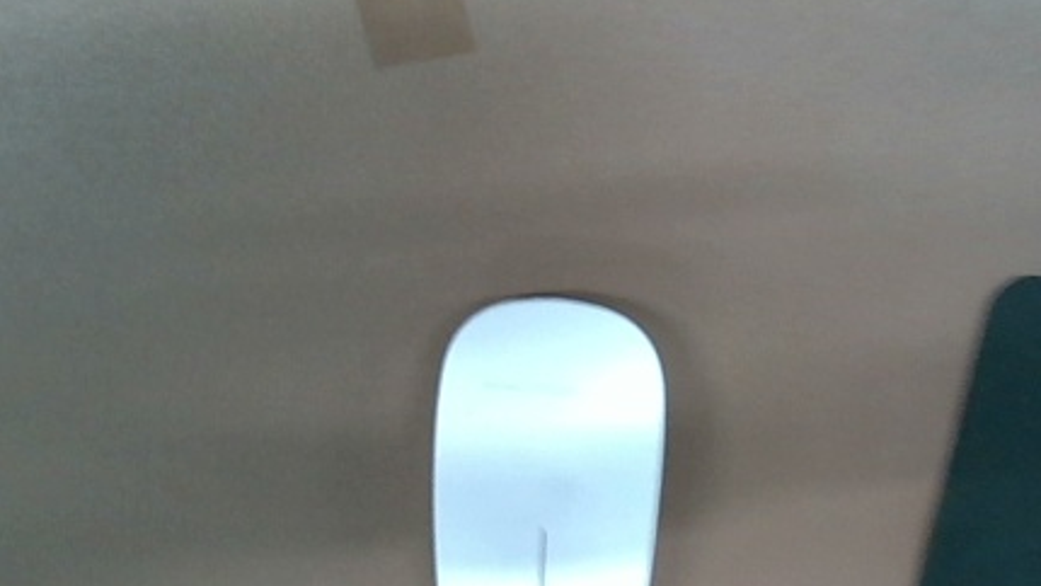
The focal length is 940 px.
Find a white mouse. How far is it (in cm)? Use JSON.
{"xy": [553, 514], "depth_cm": 25.1}
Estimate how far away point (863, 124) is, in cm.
23.1
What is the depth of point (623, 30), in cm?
21.9
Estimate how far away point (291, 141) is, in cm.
22.6
